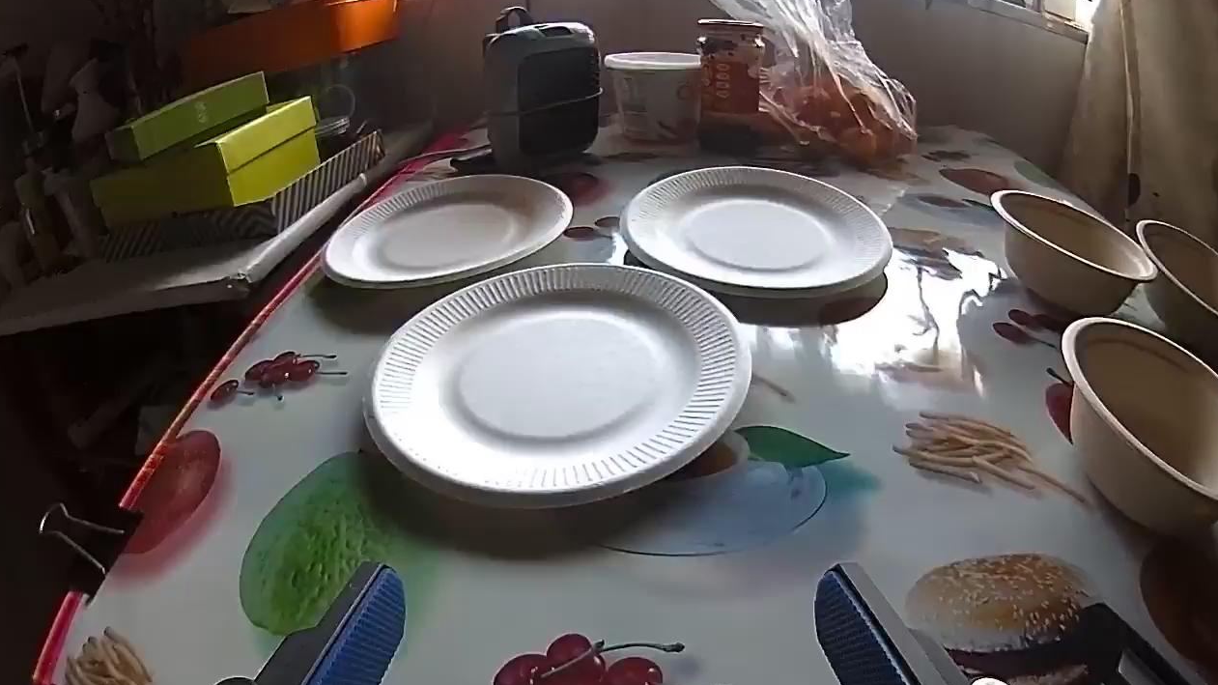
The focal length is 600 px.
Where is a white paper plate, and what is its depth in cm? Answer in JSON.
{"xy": [562, 384], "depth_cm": 26.9}
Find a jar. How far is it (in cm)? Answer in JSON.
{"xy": [729, 43], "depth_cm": 46.5}
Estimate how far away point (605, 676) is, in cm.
16.4
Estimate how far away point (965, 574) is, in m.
0.176
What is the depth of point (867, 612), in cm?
9.1
